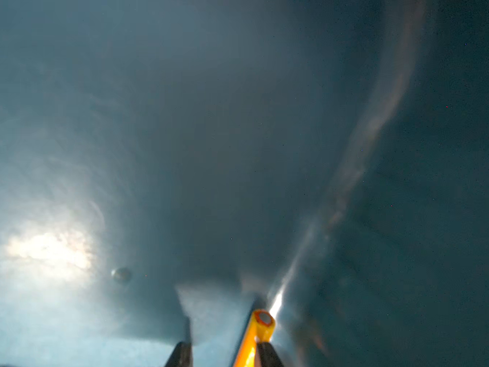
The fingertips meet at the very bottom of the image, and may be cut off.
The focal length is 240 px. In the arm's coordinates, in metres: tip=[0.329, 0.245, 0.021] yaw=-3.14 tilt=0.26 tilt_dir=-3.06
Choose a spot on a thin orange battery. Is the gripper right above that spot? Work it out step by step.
Thin orange battery: pixel (247, 358)
Spot straight below the gripper: (214, 337)
Offset right in the image ≈ 0.012 m
Offset up in the image ≈ -0.007 m
Image right, in the arm's axes = (cos(yaw), sin(yaw)) = (cos(-3.14), sin(-3.14)) = (-1.000, -0.002)
Image up, in the arm's axes = (-sin(yaw), cos(yaw)) = (0.002, -1.000)
Move = offset right × image right + offset up × image up = 0.012 × (-1.000, -0.002) + (-0.007) × (0.002, -1.000) = (-0.012, 0.007) m
Goal = tip + move = (0.329, 0.245) + (-0.012, 0.007) = (0.317, 0.252) m
Distance to move = √((-0.012)² + 0.007²) = 0.014 m
Lined up (within 0.02 m)? 0.014 < 0.02, so yes
